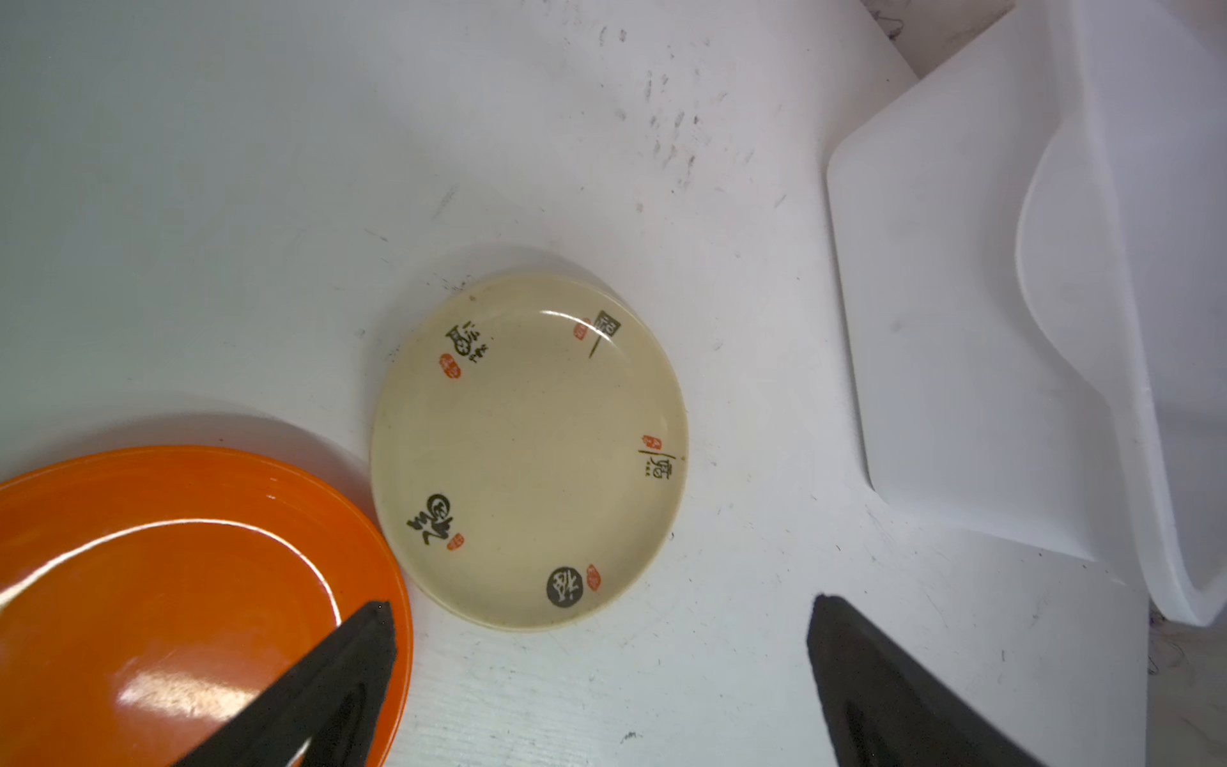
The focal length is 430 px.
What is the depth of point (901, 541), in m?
0.333
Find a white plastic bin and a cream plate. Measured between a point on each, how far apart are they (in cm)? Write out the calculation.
White plastic bin: at (1029, 193), depth ≈ 20.2 cm
Cream plate: at (530, 438), depth ≈ 21.1 cm
Difference in the image plane ≈ 26.0 cm
Depth difference = 21.1 - 20.2 = 0.9 cm
Straight-line distance = √(difference in the image plane² + depth difference²) = √(26.0² + 0.9²) = 26.0 cm
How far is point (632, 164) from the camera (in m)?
0.254
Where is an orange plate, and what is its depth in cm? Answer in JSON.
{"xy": [185, 563], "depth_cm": 14.7}
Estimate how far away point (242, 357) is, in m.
0.166
